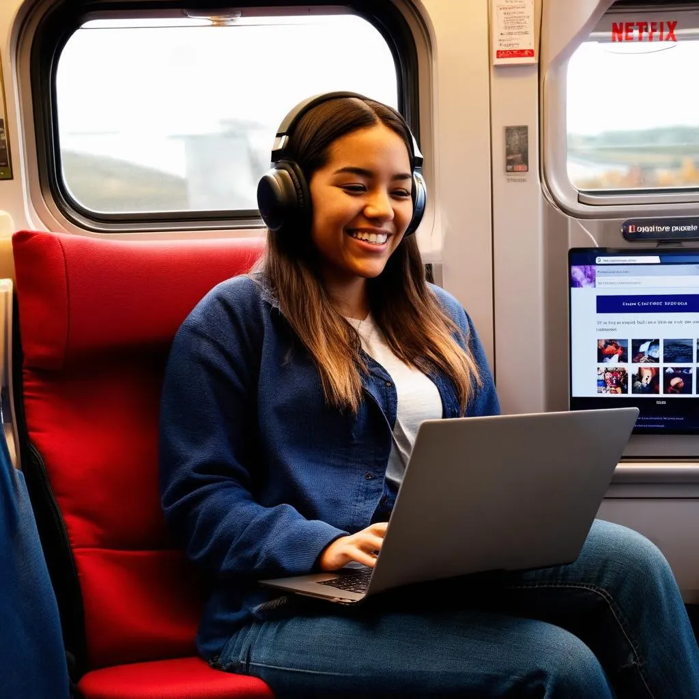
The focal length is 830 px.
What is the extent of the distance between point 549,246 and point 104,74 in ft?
3.73

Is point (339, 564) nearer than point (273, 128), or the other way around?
point (339, 564)

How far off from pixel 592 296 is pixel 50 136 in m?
1.34

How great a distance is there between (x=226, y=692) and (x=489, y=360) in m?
1.09

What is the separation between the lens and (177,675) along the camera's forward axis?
127cm

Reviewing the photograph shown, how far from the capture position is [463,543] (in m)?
1.11

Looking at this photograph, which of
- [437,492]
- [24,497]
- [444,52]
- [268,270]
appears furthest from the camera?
[444,52]

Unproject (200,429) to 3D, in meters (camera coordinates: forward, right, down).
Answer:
(1.33, -0.24, 0.13)

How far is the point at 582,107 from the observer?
79.6 inches

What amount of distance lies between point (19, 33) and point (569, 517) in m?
1.57

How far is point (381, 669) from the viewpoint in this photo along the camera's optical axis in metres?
1.13

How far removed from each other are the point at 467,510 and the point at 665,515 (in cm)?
117

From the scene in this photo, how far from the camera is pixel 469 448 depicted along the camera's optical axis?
1.01m

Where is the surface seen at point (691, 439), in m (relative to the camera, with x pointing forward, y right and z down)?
(2.03, 0.84, 0.22)

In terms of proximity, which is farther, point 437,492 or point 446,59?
point 446,59

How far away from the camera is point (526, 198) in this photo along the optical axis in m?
1.97

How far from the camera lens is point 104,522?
1.48m

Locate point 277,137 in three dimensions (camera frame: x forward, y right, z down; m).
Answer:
(1.43, -0.12, -0.37)

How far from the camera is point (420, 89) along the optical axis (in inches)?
77.1

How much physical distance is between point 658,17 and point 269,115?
966mm

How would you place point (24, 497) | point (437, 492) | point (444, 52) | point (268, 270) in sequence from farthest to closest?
point (444, 52), point (268, 270), point (24, 497), point (437, 492)

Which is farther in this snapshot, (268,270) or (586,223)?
(586,223)

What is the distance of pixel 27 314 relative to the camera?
1464mm
